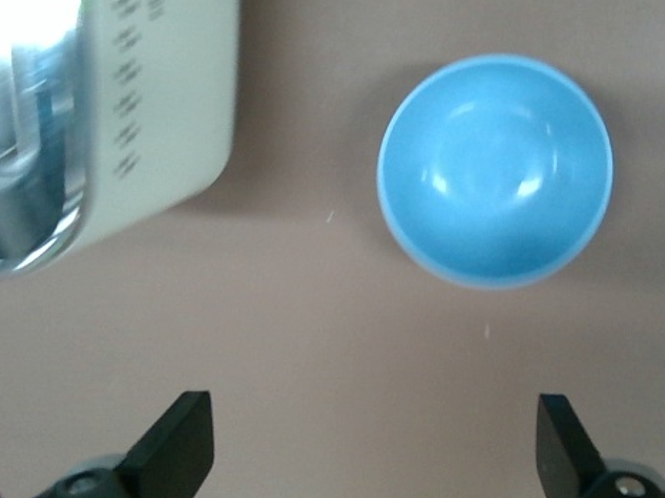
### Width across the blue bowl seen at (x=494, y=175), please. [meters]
0.137

